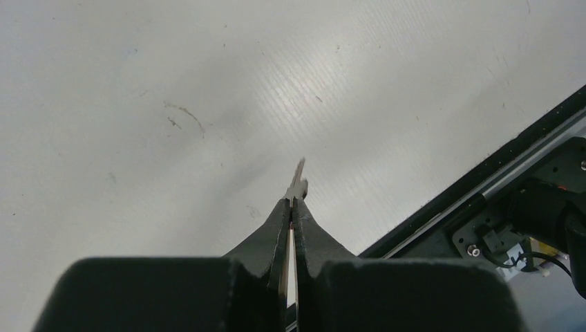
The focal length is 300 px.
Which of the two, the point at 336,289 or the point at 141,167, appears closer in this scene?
the point at 336,289

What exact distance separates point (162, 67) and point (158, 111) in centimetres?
4.0

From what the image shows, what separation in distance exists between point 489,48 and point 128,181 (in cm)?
39.3

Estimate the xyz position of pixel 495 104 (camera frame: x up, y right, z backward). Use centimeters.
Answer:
(7.2, 22.0, -32.9)

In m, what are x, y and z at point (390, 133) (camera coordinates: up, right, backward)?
(0.038, 0.100, -0.317)

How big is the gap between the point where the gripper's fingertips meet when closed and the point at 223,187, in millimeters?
169

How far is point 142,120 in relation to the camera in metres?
0.279

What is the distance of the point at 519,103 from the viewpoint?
0.333 metres

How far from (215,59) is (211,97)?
0.116 feet

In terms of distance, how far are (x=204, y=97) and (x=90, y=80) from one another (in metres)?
0.100

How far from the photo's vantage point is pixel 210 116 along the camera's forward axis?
0.942ft

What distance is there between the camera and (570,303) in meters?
0.406

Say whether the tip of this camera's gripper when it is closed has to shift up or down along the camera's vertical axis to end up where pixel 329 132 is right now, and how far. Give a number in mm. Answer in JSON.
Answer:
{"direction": "up", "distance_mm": 56}

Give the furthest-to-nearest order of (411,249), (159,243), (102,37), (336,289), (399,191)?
1. (411,249)
2. (399,191)
3. (159,243)
4. (102,37)
5. (336,289)

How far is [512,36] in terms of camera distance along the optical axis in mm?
316

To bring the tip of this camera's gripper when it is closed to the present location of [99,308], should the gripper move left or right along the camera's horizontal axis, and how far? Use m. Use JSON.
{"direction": "left", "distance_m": 0.019}

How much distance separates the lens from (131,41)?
26.4cm

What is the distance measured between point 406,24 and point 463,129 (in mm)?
129

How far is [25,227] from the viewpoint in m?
0.281

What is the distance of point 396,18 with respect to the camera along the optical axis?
0.966ft

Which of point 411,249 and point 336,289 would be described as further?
point 411,249

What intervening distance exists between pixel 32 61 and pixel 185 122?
0.442ft

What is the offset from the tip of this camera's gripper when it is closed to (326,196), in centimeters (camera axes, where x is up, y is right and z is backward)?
(-1.1, 3.3, -17.2)

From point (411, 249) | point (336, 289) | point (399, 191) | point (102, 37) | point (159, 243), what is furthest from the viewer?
point (411, 249)

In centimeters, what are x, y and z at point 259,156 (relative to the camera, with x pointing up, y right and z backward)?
(1.2, -3.7, -30.2)

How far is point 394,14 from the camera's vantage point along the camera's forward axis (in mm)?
294

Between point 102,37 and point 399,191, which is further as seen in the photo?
point 399,191
